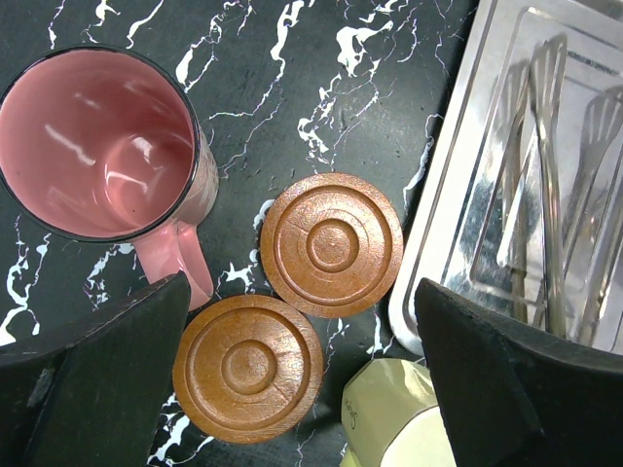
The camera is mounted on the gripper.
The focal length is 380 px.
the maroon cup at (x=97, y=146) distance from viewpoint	240 millimetres
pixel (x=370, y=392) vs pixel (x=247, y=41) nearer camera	Pixel (x=370, y=392)
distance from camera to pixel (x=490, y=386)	90 millimetres
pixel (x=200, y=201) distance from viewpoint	210 millimetres
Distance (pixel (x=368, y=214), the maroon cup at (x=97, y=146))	191 millimetres
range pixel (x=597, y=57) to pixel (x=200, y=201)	365 millimetres
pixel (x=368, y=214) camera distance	291 millimetres
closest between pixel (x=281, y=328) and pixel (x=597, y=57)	Pixel (x=281, y=328)
